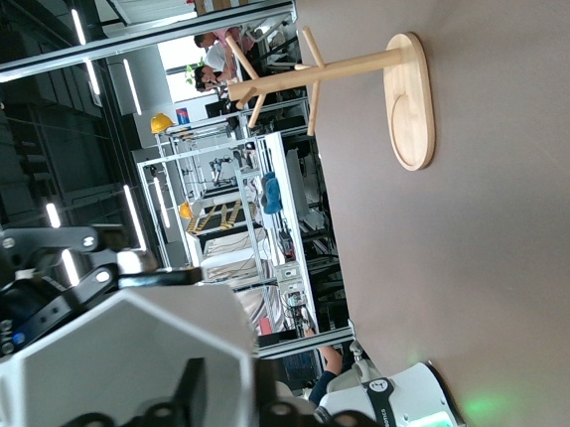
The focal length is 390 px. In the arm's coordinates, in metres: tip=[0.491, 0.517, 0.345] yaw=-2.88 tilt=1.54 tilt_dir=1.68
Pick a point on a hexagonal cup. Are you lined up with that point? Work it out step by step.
Hexagonal cup: pixel (123, 368)
Where the gripper would land if it went straight down: (229, 379)
Gap right in the picture ≈ -0.014 m
Gap up in the picture ≈ -0.005 m, ignoring height (the point only appears above the landing spot because of the viewpoint)
Picture right, in the arm's axes = (cos(yaw), sin(yaw)) = (cos(-2.88), sin(-2.88)) = (-0.966, -0.259)
Picture up, in the arm's axes = (-sin(yaw), cos(yaw)) = (0.259, -0.966)
Move = gap right · picture right + gap up · picture up = -0.014 · (-0.966, -0.259) + (-0.005) · (0.259, -0.966) = (0.012, 0.008) m
Target = tip + move = (0.491, 0.517) + (0.012, 0.008) = (0.503, 0.525) m
Distance to move = √(0.012² + 0.008²) = 0.014 m
Lined up (within 0.02 m)? 0.014 < 0.02, so yes
